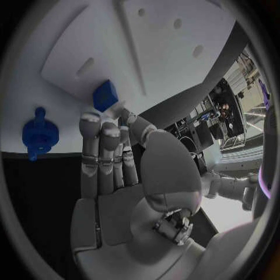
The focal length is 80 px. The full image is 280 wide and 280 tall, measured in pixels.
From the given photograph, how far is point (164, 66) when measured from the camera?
0.075 metres

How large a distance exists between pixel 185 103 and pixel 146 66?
0.253 m

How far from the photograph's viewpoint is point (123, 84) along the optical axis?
0.266ft

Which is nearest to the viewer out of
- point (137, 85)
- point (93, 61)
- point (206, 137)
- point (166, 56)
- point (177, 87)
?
point (93, 61)

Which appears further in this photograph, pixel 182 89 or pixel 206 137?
pixel 206 137

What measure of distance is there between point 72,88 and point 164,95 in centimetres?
14.9

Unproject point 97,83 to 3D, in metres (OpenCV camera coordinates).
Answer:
(-0.038, -0.043, 0.062)

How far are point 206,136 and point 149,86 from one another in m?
1.205

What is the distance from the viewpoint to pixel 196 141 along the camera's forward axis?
0.918 meters

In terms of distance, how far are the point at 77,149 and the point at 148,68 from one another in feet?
0.735

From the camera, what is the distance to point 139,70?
0.071 m

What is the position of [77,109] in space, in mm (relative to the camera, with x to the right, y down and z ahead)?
(-75, -31, 80)

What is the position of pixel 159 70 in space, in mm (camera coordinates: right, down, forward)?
(26, -67, 80)

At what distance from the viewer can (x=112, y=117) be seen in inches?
5.08

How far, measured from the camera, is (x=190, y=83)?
0.420 feet

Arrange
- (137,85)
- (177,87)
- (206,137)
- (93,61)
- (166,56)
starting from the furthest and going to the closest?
(206,137)
(177,87)
(137,85)
(166,56)
(93,61)

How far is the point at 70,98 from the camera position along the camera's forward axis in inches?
2.42

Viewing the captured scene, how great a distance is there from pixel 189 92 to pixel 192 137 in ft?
3.261

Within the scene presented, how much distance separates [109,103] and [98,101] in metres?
0.011

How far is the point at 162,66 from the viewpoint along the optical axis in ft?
0.244

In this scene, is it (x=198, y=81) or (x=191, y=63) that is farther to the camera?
(x=198, y=81)

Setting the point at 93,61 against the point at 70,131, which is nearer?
the point at 93,61

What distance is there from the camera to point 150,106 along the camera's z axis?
0.532ft
